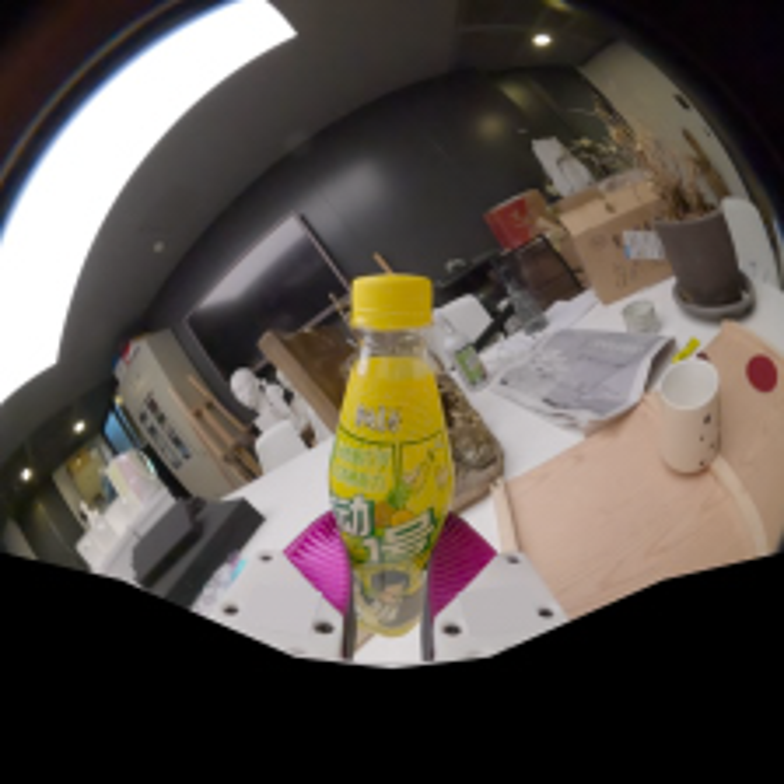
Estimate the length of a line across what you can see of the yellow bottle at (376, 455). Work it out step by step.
True span ≈ 4.0 cm
Endpoints: (334, 455), (449, 455)
Span in pixels = 449 − 334 = 115 px
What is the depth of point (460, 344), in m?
0.727
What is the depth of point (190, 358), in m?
2.659
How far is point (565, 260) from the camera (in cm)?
157.1
